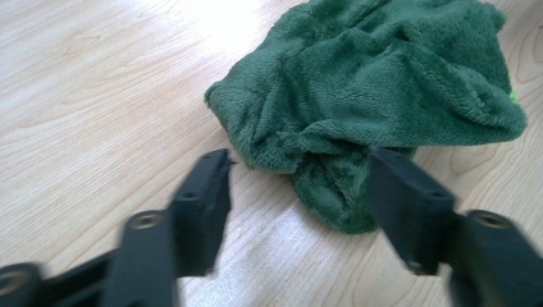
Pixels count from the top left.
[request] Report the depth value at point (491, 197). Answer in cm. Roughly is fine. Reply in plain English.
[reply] Relative to the camera, point (491, 197) sits at a depth of 16 centimetres.
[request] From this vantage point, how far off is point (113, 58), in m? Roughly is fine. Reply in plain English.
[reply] Point (113, 58) lies at roughly 0.23 metres from the camera.
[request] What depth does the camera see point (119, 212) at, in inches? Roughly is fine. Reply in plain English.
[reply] Relative to the camera, point (119, 212) sits at a depth of 6 inches.
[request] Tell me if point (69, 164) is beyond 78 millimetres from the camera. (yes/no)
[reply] Yes.
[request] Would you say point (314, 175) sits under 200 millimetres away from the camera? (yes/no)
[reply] Yes.
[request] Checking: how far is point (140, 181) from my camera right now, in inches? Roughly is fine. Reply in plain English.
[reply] The range from the camera to point (140, 181) is 7 inches.
